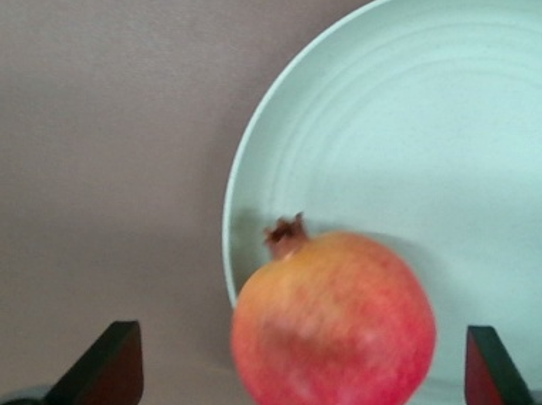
Is the red fruit still farther away than 0.04 m along the line the tool tip is pointing?
Options: Yes | No
No
In the photo, does the mint green plate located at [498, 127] appear to the left of the hand?
Options: No | Yes
No
Where is the red fruit left-right relative to the gripper fingers, and how far, in m?
0.007 m to the right
find the forward offset of the mint green plate from the fingertips along the tool axis
Options: 0.102 m | 0.055 m
0.102 m
